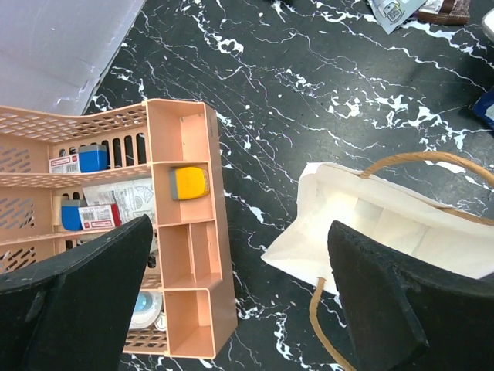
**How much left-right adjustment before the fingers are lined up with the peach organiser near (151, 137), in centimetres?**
left: 11.6

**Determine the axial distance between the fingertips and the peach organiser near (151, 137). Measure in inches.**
8.6

